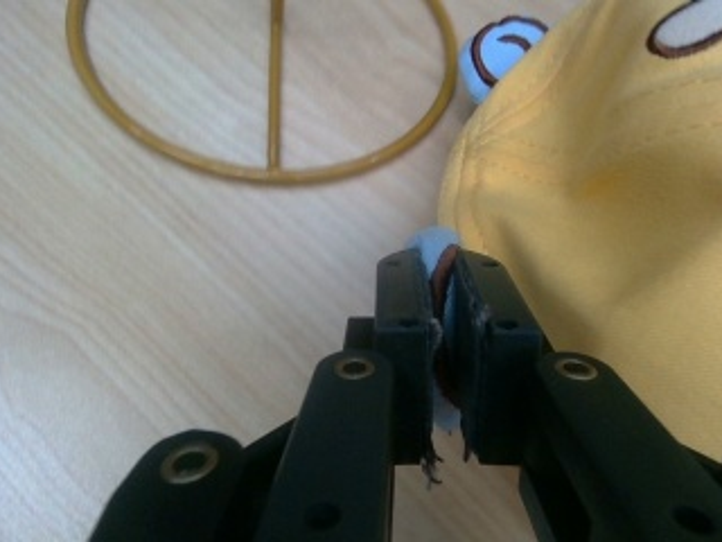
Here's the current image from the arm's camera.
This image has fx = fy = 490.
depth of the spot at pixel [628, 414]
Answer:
60mm
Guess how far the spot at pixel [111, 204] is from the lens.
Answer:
172mm
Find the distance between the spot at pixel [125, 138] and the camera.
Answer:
182mm
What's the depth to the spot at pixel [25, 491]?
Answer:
136mm
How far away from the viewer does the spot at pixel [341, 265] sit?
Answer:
175mm
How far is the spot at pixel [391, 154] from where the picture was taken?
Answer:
195mm
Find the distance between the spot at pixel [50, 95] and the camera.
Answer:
185mm
